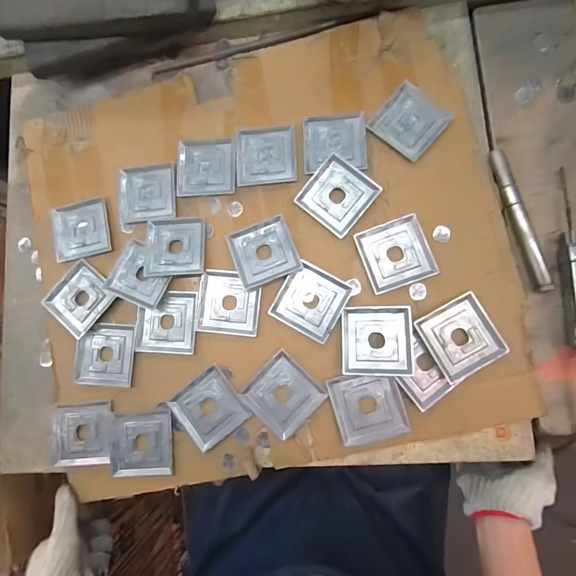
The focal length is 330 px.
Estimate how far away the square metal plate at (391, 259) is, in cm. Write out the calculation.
Opposite edges: (364, 266), (428, 242)
Physical size ≈ 9.4 cm
Apparent size = √((428 - 364)² + (266 - 242)²) = 68 px
Distance = focal length · physical size / apparent size = 330 · 9.4 / 68 = 45.6 cm
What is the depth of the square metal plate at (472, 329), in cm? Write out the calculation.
Opposite edges: (440, 307), (478, 371)
Physical size ≈ 9.8 cm
Apparent size = √((478 - 440)² + (371 - 307)²) = 74 px
Distance = focal length · physical size / apparent size = 330 · 9.8 / 74 = 43.7 cm
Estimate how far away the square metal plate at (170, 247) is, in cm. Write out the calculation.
Opposite edges: (145, 246), (205, 246)
Physical size ≈ 8.9 cm
Apparent size = 205 - 145 = 60 px
Distance = focal length · physical size / apparent size = 330 · 8.9 / 60 = 49.0 cm
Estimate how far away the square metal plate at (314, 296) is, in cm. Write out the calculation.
Opposite edges: (327, 272), (295, 330)
Physical size ≈ 9.3 cm
Apparent size = √((327 - 295)² + (330 - 272)²) = 66 px
Distance = focal length · physical size / apparent size = 330 · 9.3 / 66 = 46.5 cm
